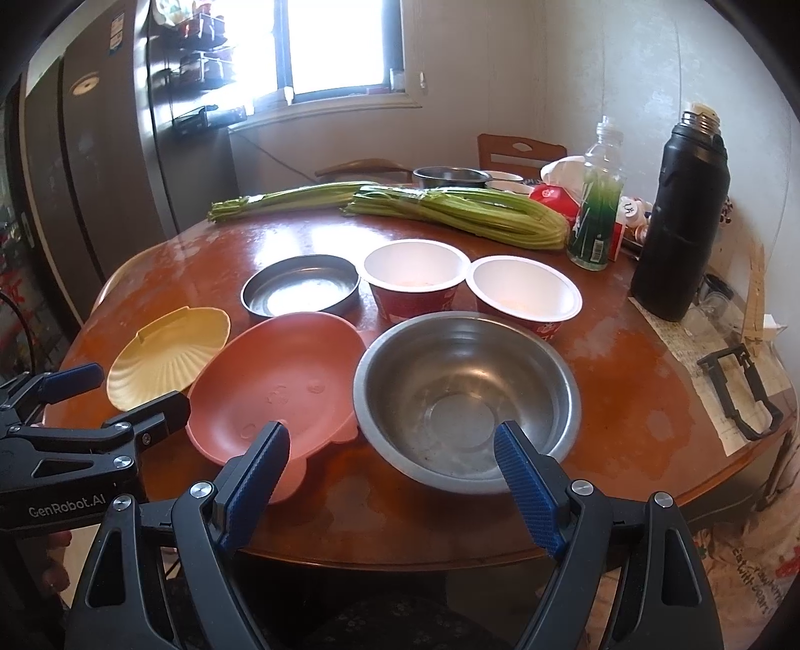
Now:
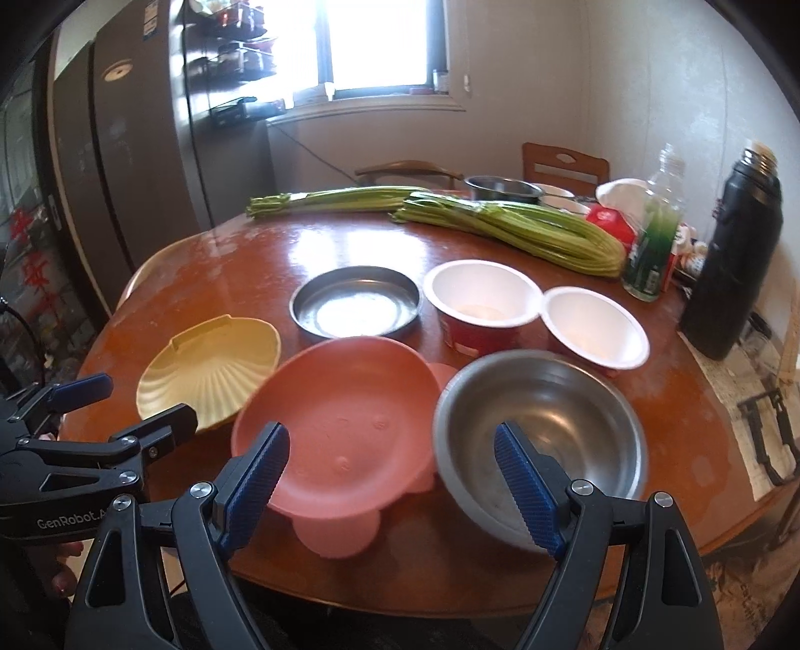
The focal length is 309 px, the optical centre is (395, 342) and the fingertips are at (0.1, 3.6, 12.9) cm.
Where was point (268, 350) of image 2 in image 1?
[220, 333]
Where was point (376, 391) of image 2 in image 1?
[311, 360]
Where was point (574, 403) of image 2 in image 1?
[502, 359]
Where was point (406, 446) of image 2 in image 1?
[336, 404]
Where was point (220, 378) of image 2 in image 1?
[180, 362]
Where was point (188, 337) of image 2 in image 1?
[152, 330]
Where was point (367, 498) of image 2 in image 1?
[298, 450]
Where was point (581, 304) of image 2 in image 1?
[513, 270]
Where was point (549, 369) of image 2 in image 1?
[473, 327]
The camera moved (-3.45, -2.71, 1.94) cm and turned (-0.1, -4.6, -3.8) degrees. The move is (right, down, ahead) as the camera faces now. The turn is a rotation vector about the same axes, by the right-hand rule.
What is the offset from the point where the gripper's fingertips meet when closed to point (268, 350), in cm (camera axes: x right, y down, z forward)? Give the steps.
In image 1: (220, 333)
Lens distortion: too large to triangulate
Estimated depth ≈ 26.6 cm
Right of the camera ≈ -11.5 cm
Down from the camera ≈ 0.7 cm
Offset = (right, down, depth) - fingertips = (-11.5, 0.7, 26.6) - (0.1, 3.6, 12.9) = (-11.6, -2.9, 13.7) cm
Would closing now pinch that exact spot? no
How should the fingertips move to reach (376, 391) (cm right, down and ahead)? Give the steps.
In image 1: (311, 360)
Lens distortion: small
Corrected for the turn = (311, 360) rotated by (0.1, 4.6, 3.8) degrees = (336, 354)
Shift in x = 336 - 376 = -40 px
Pixels from centre = 336 - 395 = -59 px
Depth = (focal length * move right - pixels from centre * move ahead) / shift = (309 * (-3.45) - (-59) * 1.94) / (-40) = (-1066.05 - (-114.46)) / (-40) = -951.59 / (-40) = 23.8 cm
Right of the camera = (x - centre x) * depth / focal length = (376 - 395) * 23.8 / 309 = -1.5 cm
Down from the camera = (y - centre y) * depth / focal length = (391 - 342) * 23.8 / 309 = 3.8 cm
Offset = (right, down, depth) - fingertips = (-1.5, 3.8, 23.8) - (0.1, 3.6, 12.9) = (-1.6, 0.2, 10.9) cm
Would closing now pinch that exact spot? no
